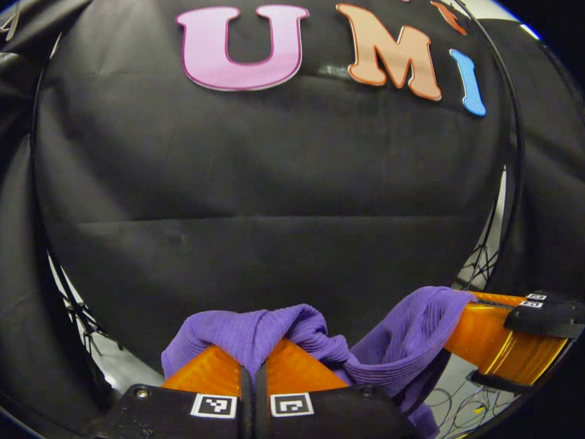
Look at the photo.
Let me know the depth of the spot at [130, 195]. [centimetres] Tell me briefly.
Answer: 37.1 centimetres, roughly.
Which is further off, the spot at [165, 82] or the spot at [269, 279]? Tell me briefly.
Answer: The spot at [269, 279] is further.
Estimate the camera's range to the spot at [323, 219]. [centimetres] Tell me briefly.
Answer: Approximately 51.1 centimetres.
How far away from the viewer does the spot at [184, 186] sit? [centimetres] Tell me briefly.
Answer: Somewhere near 40.9 centimetres.
